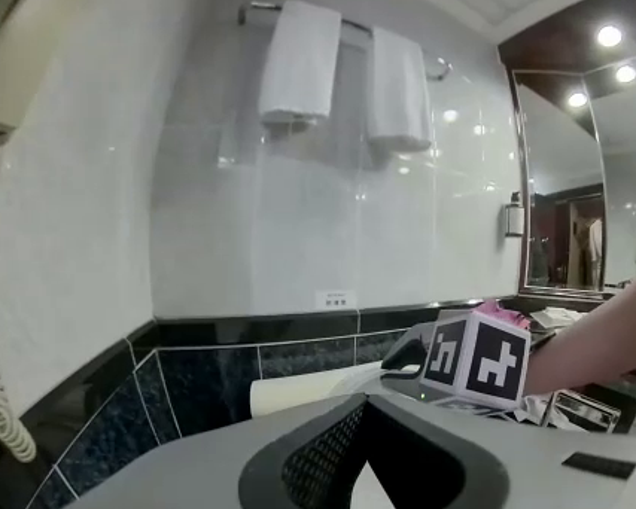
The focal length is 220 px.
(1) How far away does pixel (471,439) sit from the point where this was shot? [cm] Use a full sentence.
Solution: In camera coordinates, pixel (471,439) has a depth of 4.7 centimeters.
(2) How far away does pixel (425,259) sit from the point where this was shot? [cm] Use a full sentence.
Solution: In camera coordinates, pixel (425,259) has a depth of 56.9 centimeters.
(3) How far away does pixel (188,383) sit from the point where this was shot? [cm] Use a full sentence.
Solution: In camera coordinates, pixel (188,383) has a depth of 44.9 centimeters.
